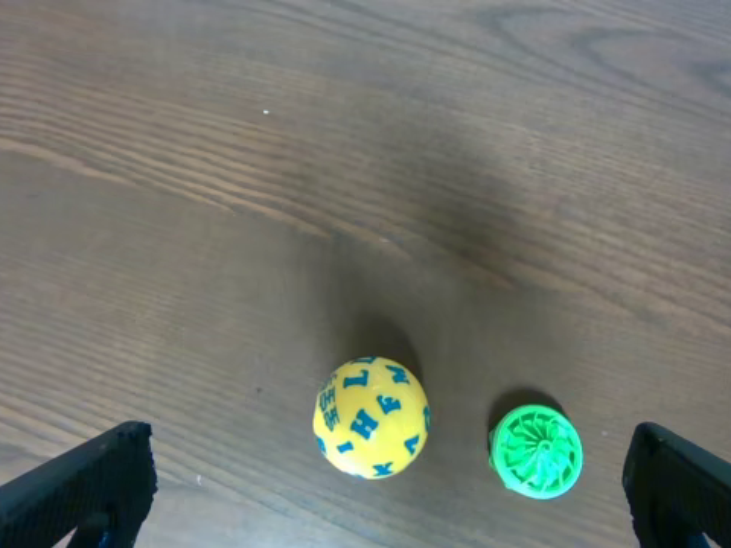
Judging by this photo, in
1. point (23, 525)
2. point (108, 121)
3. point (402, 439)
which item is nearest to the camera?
point (23, 525)

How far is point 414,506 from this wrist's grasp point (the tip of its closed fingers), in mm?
227

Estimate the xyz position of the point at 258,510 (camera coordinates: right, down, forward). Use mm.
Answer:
(-63, 140, 294)

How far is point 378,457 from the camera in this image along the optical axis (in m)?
0.25

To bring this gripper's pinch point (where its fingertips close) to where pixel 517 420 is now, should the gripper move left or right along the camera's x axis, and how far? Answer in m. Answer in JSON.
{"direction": "right", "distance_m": 0.087}

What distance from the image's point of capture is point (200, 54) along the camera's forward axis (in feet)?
1.40

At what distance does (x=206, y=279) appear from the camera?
348mm

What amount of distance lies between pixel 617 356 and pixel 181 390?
0.29 metres

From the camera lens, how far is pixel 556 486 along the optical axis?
0.901ft

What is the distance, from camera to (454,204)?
1.214ft

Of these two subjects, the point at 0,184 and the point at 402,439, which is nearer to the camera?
the point at 402,439

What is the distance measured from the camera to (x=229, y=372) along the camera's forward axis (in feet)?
1.06

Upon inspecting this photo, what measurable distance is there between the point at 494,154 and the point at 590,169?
0.08 meters

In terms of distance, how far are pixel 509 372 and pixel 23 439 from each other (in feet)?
1.01

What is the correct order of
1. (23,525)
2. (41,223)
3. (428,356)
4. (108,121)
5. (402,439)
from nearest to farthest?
(23,525)
(402,439)
(428,356)
(41,223)
(108,121)

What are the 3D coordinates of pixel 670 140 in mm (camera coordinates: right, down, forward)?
(249, -109, 392)

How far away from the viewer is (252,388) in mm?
320

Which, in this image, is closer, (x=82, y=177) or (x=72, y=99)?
(x=82, y=177)

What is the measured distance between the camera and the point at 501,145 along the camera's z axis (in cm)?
39.0

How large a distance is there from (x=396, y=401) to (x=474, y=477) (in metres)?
0.09

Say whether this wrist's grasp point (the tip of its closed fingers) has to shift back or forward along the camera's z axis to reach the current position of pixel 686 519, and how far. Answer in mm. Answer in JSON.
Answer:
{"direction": "back", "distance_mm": 18}

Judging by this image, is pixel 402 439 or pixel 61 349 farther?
pixel 61 349

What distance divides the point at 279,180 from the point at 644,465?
329mm

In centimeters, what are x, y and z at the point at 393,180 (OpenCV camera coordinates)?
(2.2, -7.1, 37.8)

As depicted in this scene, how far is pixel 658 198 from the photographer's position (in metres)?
0.37

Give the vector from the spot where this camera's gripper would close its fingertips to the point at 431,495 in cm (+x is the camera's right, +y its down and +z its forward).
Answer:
(3.8, 10.0, 20.1)

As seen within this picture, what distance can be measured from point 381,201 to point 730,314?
10.31 inches
